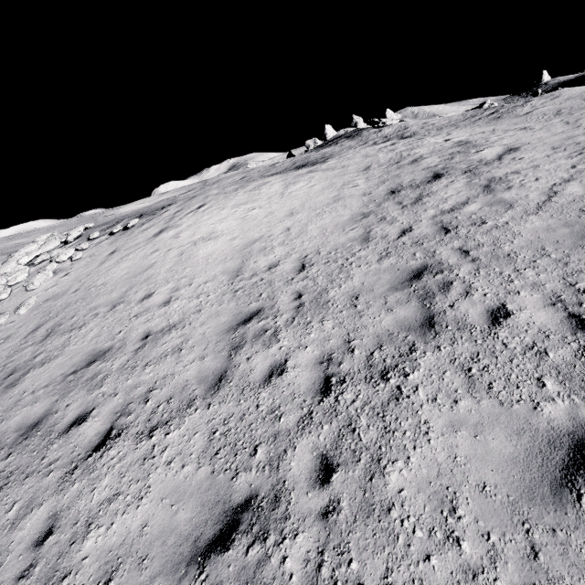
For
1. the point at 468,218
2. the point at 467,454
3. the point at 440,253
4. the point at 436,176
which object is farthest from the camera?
the point at 436,176

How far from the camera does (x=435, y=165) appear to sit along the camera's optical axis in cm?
1351

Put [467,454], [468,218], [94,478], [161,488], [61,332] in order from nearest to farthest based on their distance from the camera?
1. [467,454]
2. [161,488]
3. [94,478]
4. [468,218]
5. [61,332]

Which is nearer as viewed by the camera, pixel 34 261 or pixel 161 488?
pixel 161 488

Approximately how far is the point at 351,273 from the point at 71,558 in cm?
700

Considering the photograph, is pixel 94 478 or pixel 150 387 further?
pixel 150 387

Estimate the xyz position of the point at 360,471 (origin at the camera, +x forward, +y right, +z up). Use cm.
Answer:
(373, 87, -228)

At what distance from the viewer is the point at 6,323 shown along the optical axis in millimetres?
10820

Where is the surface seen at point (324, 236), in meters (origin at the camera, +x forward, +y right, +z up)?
(9.77, 1.08, 1.88)

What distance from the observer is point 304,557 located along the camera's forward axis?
3.19m

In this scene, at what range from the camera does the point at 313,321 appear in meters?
6.42

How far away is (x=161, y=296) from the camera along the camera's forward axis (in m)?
9.05

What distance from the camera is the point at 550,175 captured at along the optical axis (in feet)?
30.8

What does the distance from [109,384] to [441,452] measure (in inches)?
260

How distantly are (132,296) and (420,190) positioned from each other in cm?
1099

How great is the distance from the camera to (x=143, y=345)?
24.1 ft

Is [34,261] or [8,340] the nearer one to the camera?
[8,340]

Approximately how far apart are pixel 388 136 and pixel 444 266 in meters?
29.4

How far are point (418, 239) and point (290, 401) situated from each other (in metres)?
5.78

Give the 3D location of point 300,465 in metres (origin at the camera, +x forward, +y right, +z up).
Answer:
(4.00, 0.11, -2.37)

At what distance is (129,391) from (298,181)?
41.5ft

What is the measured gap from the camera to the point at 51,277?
42.5ft

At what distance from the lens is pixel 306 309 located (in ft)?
22.4
